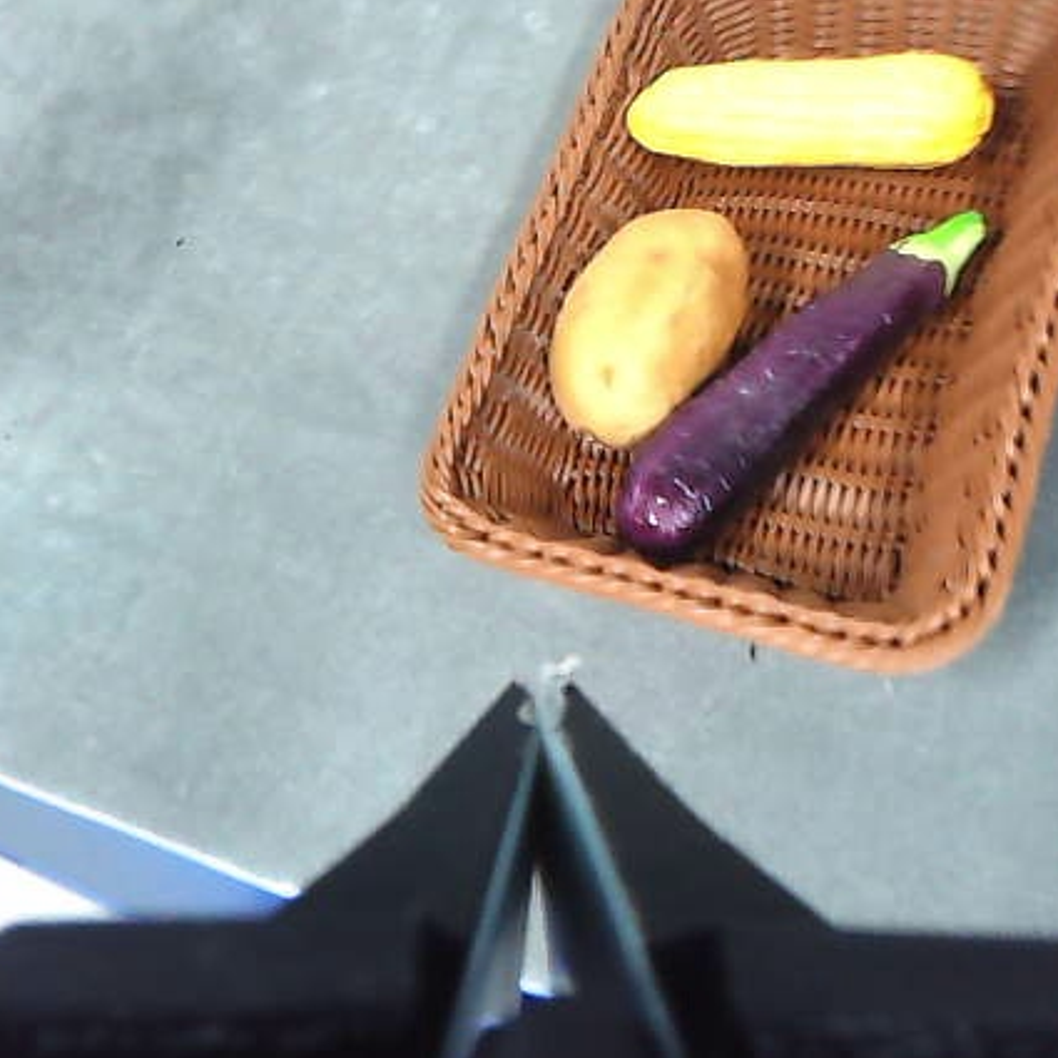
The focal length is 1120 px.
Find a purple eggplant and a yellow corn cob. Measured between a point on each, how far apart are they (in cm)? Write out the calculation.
Purple eggplant: pixel (785, 384), depth ≈ 38.3 cm
Yellow corn cob: pixel (810, 113), depth ≈ 41.8 cm
Gap in the image plane ≈ 10.5 cm
Depth gap = 41.8 − 38.3 = 3.5 cm
Total distance = √(gap in the image plane² + depth gap²) = √(10.5² + 3.5²) = 11.1 cm
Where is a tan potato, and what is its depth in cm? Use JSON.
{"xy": [653, 319], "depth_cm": 38.3}
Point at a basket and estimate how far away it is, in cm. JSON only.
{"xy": [1034, 344], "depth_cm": 35.1}
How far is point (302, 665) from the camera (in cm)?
43.8
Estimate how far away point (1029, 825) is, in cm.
35.6
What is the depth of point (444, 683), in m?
0.422
